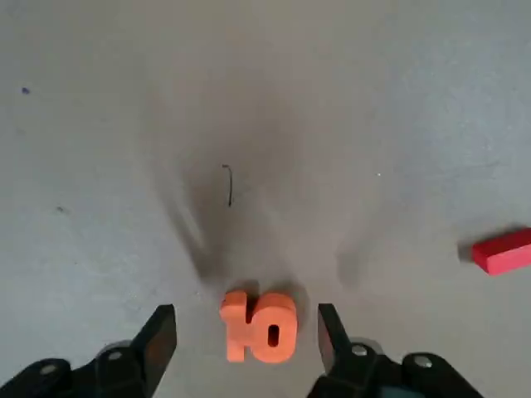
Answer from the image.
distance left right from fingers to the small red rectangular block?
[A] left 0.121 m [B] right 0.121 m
[B] right 0.121 m
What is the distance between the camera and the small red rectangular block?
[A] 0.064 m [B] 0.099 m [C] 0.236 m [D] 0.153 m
[D] 0.153 m
